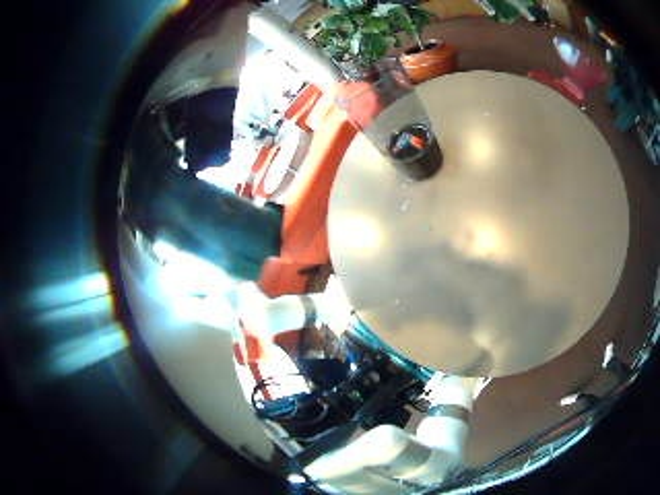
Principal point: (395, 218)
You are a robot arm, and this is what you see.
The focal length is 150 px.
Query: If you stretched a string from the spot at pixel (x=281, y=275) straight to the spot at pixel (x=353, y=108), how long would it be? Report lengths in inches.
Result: 63.0
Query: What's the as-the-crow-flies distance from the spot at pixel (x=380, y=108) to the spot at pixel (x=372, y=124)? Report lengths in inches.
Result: 1.3
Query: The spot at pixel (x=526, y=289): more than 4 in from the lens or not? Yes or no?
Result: Yes
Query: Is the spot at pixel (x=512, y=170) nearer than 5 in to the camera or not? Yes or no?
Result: No
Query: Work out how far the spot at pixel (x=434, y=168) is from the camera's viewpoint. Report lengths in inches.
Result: 13.5
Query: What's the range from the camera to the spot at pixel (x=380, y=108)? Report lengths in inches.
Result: 7.6
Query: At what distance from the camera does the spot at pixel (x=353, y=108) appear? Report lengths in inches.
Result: 7.4
